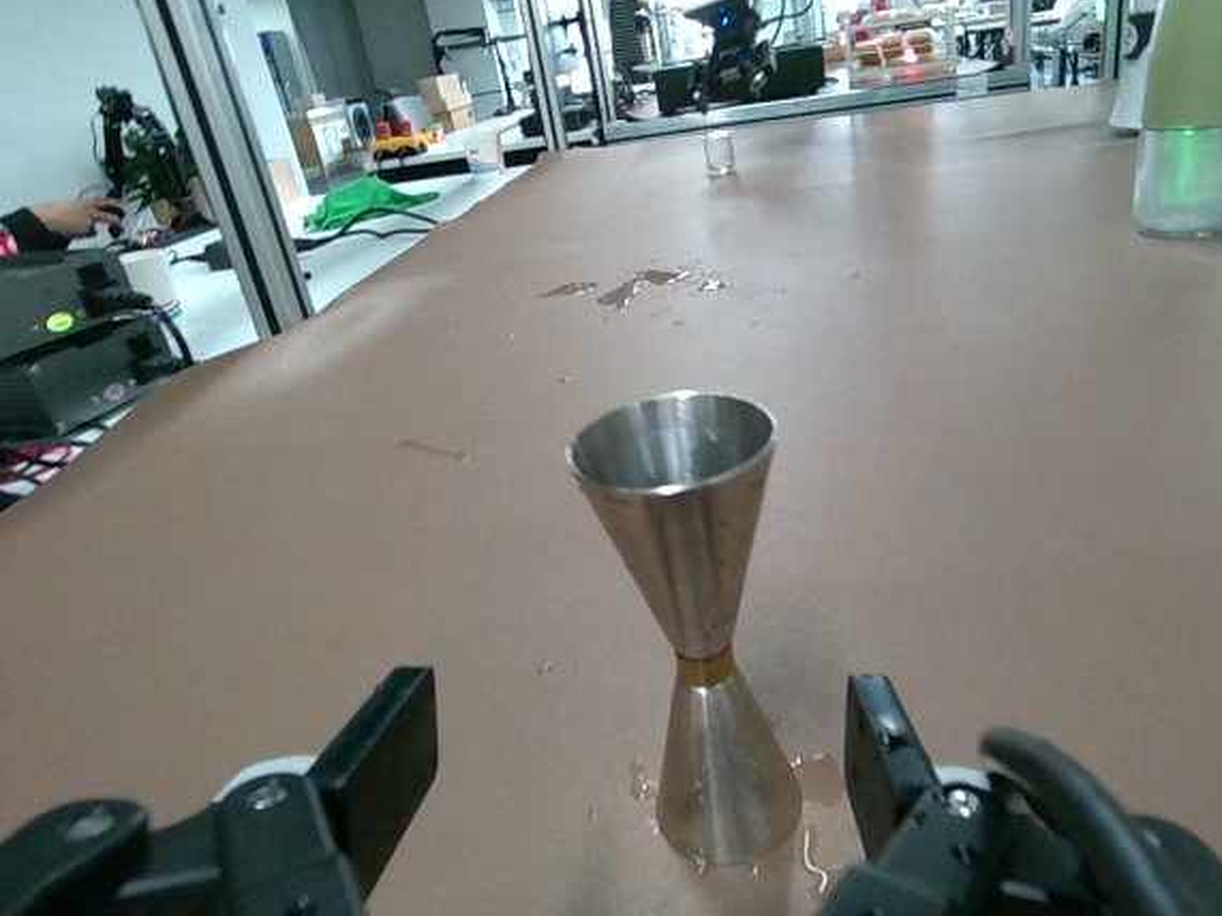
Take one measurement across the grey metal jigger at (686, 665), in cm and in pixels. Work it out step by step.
Real size ≈ 12.4 cm
Opposite edges: (667, 395), (701, 858)
Size in the image = √((701 - 667)² + (858 - 395)²) = 464 px
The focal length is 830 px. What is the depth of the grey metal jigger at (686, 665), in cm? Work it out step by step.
Depth = focal length × real size / size in the image = 830 × 12.4 / 464 = 22.2 cm
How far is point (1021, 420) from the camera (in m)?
0.419
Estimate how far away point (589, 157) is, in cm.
169.6
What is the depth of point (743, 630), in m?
0.303
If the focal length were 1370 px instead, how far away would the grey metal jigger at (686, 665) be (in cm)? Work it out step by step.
Depth = focal length × real size / size in the image = 1370 × 12.4 / 464 = 36.6 cm
